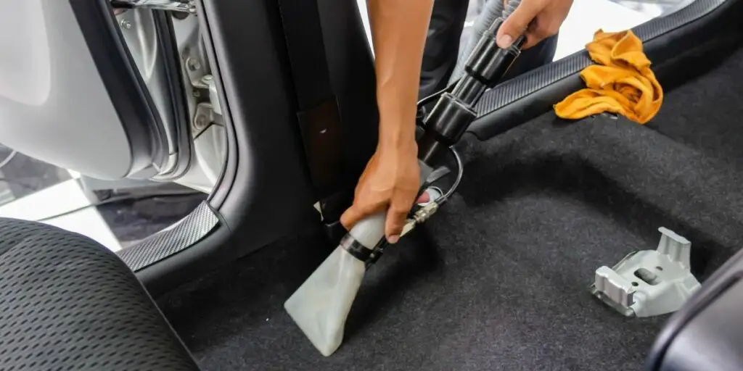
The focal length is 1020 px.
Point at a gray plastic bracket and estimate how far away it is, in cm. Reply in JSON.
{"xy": [649, 279], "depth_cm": 128.5}
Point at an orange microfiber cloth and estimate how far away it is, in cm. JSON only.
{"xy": [615, 81], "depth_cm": 143.2}
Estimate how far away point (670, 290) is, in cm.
126.4
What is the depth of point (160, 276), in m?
1.211
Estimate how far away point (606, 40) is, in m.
1.506
